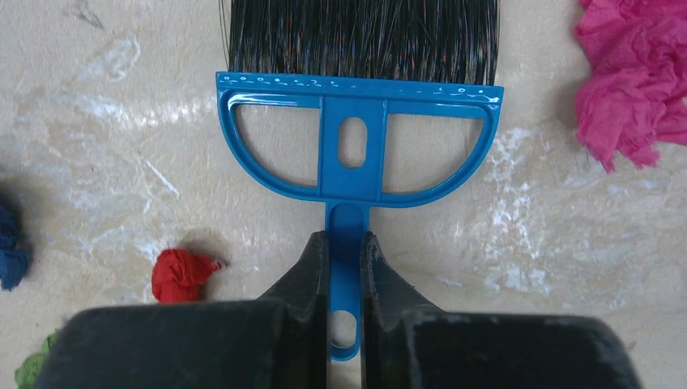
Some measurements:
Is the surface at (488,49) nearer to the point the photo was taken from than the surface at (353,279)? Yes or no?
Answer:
Yes.
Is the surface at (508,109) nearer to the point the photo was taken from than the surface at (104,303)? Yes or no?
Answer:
Yes.
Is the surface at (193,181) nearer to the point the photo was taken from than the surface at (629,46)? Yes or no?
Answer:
No.
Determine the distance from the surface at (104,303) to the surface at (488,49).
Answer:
Approx. 20.8 cm.
